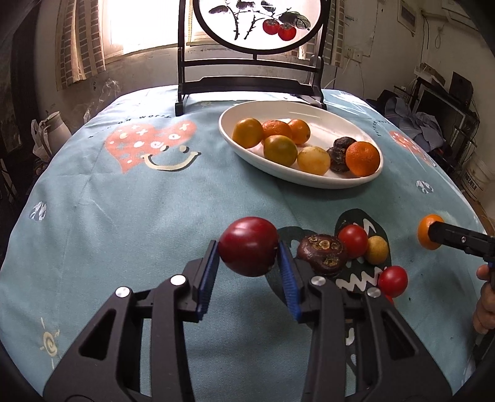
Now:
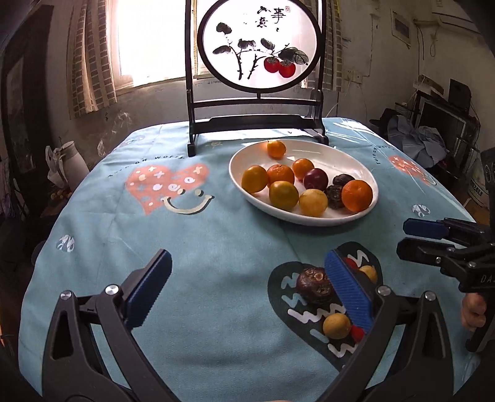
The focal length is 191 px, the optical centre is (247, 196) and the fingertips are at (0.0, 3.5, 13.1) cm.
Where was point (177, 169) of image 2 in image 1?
[162, 127]
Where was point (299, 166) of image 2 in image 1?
[295, 128]
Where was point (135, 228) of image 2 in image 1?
[109, 188]
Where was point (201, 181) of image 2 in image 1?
[187, 138]
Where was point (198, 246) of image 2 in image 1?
[179, 206]
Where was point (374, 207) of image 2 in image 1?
[380, 175]
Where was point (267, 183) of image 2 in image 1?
[261, 139]
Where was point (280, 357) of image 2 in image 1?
[278, 346]
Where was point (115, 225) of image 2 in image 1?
[89, 187]
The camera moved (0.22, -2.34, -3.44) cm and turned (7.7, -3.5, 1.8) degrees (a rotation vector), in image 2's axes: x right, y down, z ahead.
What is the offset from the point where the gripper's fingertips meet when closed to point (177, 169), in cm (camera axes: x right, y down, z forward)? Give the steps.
Match in image 1: (162, 127)
Lens distortion: too large to triangulate
Depth by eye ≈ 34.6 cm
Right of the camera ≈ -13.5 cm
Down from the camera ≈ -5.1 cm
Offset = (right, down, depth) - fingertips = (-13.5, -5.1, 34.6) - (0.0, 3.5, 13.1) = (-13.5, -8.6, 21.5) cm
Would the fingertips close on that exact spot? no
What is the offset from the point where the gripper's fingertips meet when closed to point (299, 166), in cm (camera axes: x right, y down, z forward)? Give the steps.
Match in image 1: (295, 128)
Lens distortion: too large to triangulate
Depth by eye ≈ 30.1 cm
Right of the camera ≈ 8.5 cm
Down from the camera ≈ -4.9 cm
Offset = (right, down, depth) - fingertips = (8.5, -4.9, 30.1) - (0.0, 3.5, 13.1) = (8.5, -8.4, 17.0) cm
Would the fingertips close on that exact spot? no
